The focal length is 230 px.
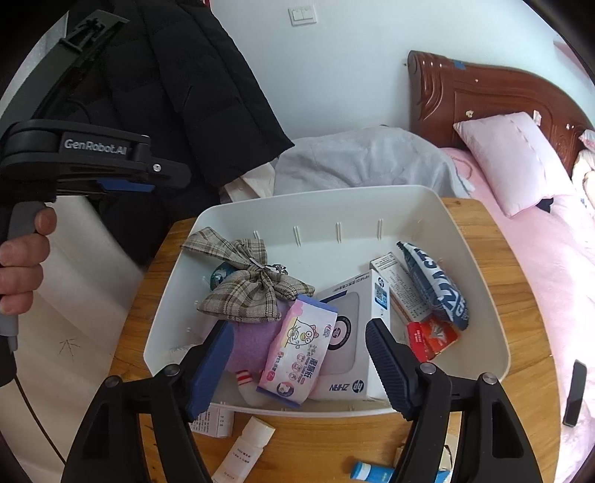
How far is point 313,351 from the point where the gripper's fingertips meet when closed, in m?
0.06

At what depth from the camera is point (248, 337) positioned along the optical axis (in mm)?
186

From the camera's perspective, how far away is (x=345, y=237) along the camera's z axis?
32.7cm

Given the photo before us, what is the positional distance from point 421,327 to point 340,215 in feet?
0.58

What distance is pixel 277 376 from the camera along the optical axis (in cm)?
15.9

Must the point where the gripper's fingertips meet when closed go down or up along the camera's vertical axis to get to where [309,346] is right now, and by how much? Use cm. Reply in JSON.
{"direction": "down", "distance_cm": 3.2}

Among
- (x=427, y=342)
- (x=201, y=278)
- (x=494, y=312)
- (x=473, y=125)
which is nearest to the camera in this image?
(x=494, y=312)

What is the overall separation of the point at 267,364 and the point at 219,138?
16.31 inches

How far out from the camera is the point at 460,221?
1.038 feet

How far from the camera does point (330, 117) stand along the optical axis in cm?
71.9

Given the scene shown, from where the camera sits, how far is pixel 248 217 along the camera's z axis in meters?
0.30

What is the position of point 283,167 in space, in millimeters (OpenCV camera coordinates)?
(-52, -258, 591)

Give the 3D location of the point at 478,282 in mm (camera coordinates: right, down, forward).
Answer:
(157, 19, 159)

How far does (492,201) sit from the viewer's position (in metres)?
0.40

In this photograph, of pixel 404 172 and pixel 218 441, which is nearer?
pixel 218 441

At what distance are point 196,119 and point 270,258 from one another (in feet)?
0.99

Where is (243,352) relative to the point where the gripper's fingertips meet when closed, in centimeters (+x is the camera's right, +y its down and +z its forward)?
(-5.2, 4.3, 5.4)

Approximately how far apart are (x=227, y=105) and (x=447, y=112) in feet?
2.02

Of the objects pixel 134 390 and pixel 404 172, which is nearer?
pixel 134 390

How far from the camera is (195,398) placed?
6.0cm

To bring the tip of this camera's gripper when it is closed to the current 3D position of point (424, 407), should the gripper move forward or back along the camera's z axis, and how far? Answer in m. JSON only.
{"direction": "back", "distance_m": 0.078}

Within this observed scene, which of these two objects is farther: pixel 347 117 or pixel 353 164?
pixel 347 117

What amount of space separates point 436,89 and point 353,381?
73.9 centimetres

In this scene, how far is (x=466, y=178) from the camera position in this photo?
44.3 cm

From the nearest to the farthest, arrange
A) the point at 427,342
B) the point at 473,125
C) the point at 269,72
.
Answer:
the point at 427,342
the point at 473,125
the point at 269,72

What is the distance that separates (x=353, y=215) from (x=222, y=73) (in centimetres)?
37.6

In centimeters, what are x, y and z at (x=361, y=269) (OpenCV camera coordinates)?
(7.7, 1.1, 29.3)
